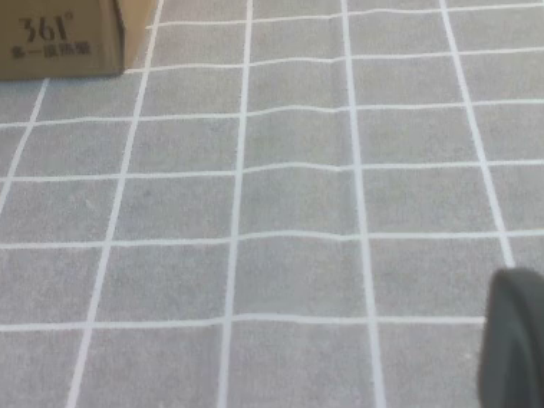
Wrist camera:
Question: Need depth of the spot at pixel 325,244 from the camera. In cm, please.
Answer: 32.0

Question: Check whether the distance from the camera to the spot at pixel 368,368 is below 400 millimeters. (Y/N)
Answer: Y

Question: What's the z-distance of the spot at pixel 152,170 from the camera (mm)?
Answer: 355

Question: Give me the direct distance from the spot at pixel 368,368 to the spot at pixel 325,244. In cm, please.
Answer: 5.6

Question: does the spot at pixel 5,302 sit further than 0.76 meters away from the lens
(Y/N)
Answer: N

